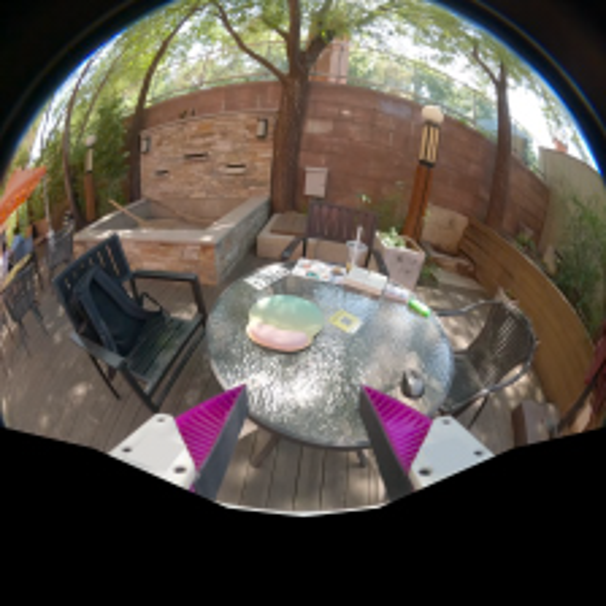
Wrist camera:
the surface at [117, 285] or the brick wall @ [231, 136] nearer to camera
The surface at [117, 285]
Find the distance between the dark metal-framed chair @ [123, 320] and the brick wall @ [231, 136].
3.2 m
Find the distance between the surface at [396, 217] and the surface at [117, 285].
3.8 m
